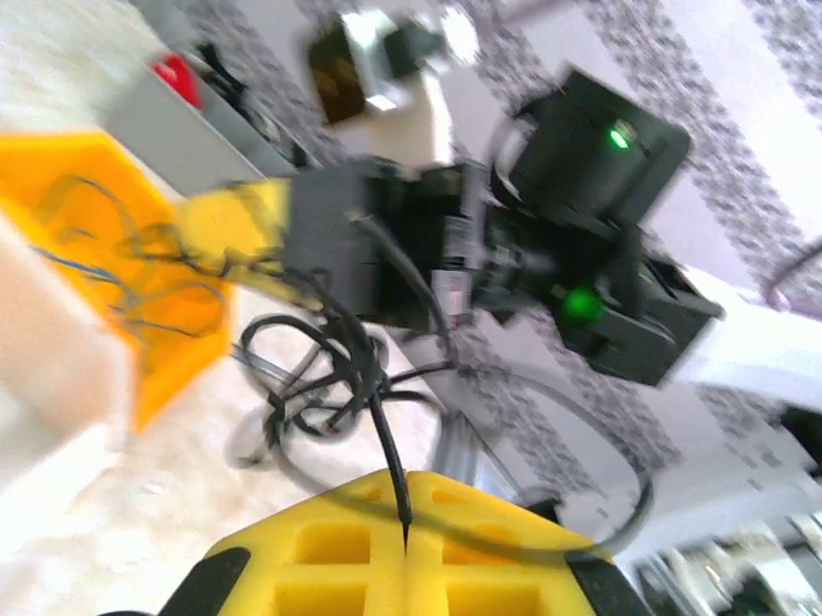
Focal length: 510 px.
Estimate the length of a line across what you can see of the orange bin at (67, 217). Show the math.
Real size ≈ 17.7 cm
Opposite edges: (50, 136), (193, 377)
Apparent size = √((193 − 50)² + (377 − 136)²) = 280 px
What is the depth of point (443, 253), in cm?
18.7
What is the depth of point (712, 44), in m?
0.569
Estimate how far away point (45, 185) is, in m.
0.338
